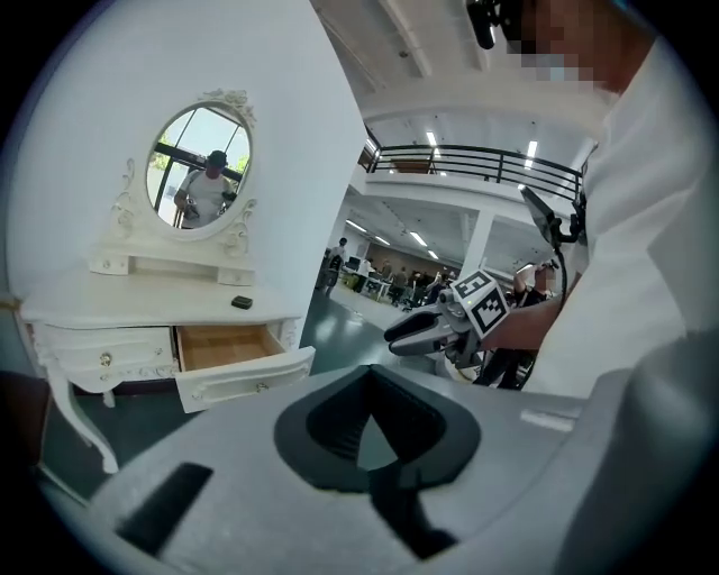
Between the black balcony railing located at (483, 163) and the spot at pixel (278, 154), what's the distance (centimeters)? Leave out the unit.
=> 318.1
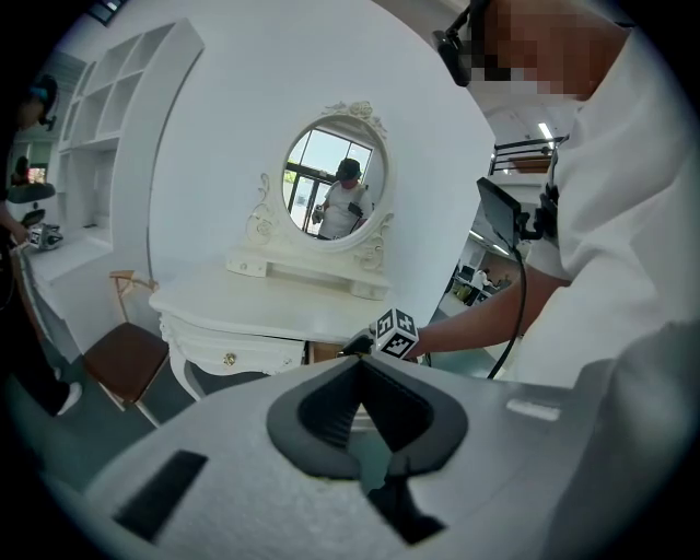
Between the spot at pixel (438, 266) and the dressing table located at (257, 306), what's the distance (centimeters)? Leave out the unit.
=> 100.0
